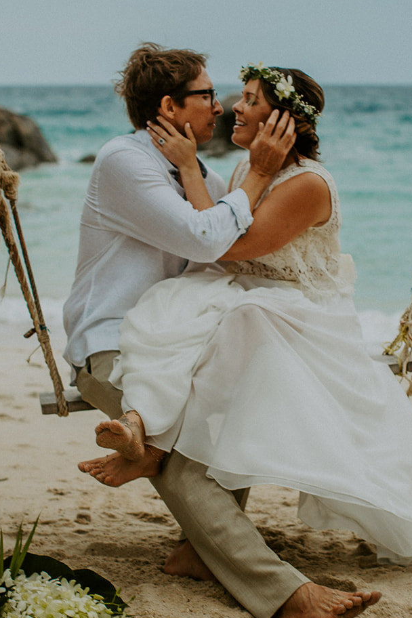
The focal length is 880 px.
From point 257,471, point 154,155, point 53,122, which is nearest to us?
point 257,471

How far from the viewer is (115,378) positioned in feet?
8.74

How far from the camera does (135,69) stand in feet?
9.65

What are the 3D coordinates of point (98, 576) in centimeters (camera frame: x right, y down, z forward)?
(-30, 75, 248)

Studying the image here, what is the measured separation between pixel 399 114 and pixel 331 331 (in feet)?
75.0

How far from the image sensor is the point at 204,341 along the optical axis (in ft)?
8.60

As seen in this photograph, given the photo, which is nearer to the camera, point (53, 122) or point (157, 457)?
point (157, 457)

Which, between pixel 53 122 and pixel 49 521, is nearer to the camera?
pixel 49 521

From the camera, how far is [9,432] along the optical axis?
4461 millimetres

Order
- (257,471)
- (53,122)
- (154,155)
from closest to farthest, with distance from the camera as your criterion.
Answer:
(257,471) → (154,155) → (53,122)

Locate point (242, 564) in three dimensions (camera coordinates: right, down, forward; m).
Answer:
(0.10, 0.71, 2.45)

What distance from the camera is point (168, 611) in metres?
2.49

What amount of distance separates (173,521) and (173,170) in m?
1.35

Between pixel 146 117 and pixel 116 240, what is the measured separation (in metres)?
0.44

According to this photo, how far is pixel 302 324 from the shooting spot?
8.71ft

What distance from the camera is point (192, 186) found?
281 centimetres

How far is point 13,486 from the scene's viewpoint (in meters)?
3.66

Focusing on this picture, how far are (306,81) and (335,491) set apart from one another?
1363mm

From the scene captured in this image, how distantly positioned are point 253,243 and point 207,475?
0.74m

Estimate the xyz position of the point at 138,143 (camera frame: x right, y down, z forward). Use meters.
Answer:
(-0.22, -0.54, 2.87)

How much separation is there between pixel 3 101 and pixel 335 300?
36.2 meters

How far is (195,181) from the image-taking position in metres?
2.81

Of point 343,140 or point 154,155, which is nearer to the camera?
point 154,155
